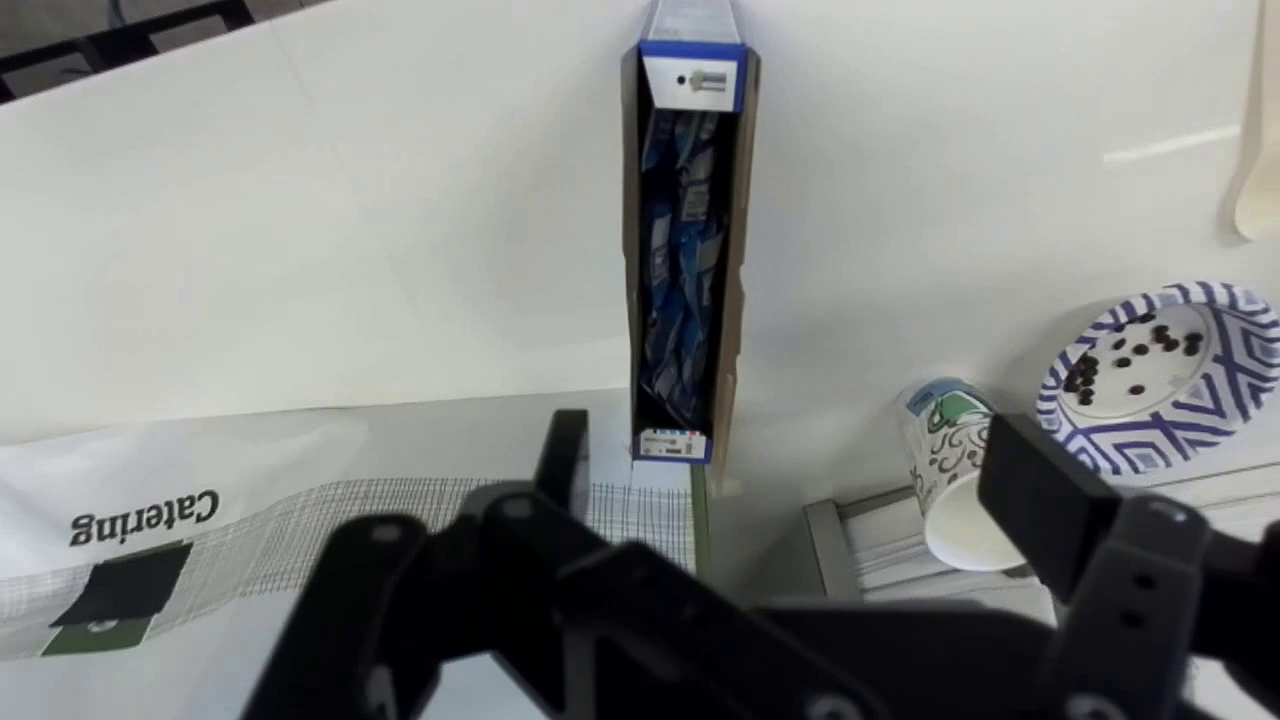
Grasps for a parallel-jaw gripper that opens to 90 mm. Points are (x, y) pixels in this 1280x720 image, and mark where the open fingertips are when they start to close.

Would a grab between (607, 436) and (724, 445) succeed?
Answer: No

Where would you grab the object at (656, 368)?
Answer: [[609, 292], [763, 291]]

